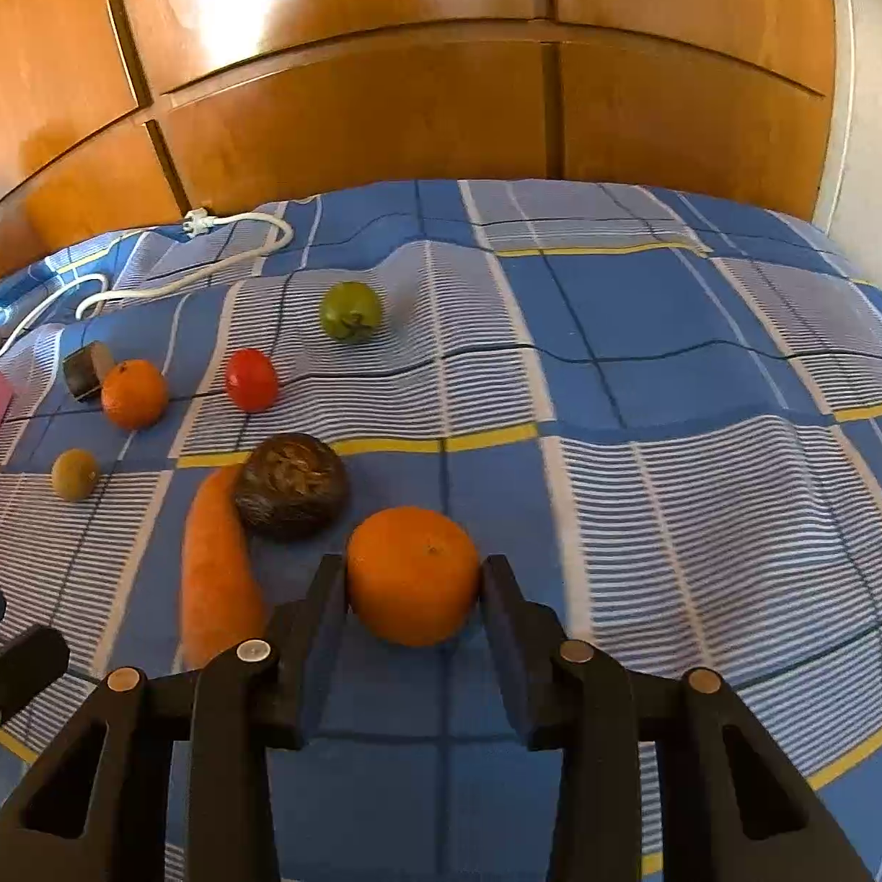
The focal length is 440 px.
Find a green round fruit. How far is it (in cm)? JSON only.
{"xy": [351, 311], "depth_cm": 20.6}
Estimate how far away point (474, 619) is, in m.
0.125
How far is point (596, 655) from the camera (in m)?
0.073
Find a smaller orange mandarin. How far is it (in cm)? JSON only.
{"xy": [135, 394], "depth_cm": 19.2}
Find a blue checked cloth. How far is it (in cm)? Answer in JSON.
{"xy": [712, 392], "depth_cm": 16.8}
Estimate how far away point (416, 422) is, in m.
0.180
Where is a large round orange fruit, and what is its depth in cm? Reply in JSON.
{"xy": [414, 576], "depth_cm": 9.8}
